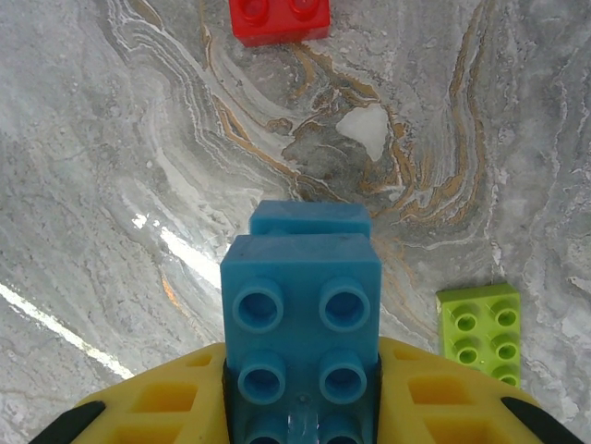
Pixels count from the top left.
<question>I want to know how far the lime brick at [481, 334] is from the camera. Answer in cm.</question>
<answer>15 cm</answer>
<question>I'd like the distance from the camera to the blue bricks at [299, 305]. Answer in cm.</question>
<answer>7 cm</answer>
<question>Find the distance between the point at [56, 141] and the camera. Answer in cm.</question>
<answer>15 cm</answer>
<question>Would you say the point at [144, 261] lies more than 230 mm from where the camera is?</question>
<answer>no</answer>
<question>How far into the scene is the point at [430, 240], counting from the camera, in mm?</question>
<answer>152 mm</answer>
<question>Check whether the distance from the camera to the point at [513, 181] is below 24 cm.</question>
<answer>yes</answer>
